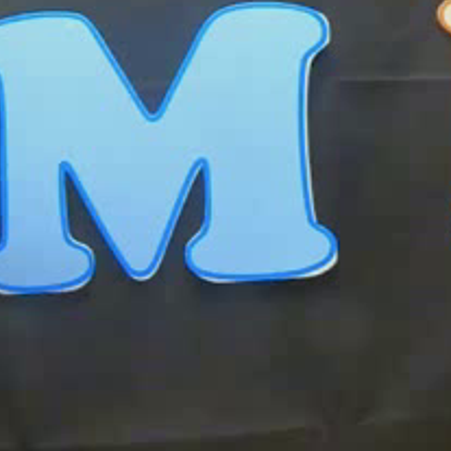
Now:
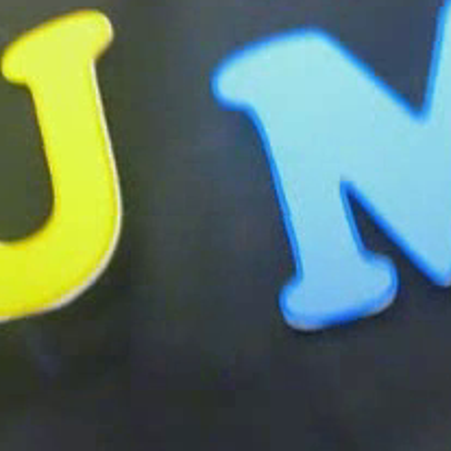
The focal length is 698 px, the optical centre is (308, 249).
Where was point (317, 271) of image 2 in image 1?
[20, 243]
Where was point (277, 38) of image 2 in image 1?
[44, 13]
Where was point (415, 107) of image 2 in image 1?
[150, 108]
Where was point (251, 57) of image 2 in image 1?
[14, 26]
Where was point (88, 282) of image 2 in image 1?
out of view
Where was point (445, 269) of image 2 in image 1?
[141, 267]
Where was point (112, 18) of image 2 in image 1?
out of view
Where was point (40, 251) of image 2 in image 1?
out of view
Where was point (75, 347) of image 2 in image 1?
out of view
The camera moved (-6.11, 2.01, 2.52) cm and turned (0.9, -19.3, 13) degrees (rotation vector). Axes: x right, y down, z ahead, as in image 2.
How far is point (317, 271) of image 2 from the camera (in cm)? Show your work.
Match in image 1: (20, 243)
Lens distortion: too large to triangulate
Depth ≈ 62.2 cm
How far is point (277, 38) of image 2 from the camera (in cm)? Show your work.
Match in image 1: (44, 13)
Lens distortion: too large to triangulate
Depth ≈ 61.0 cm
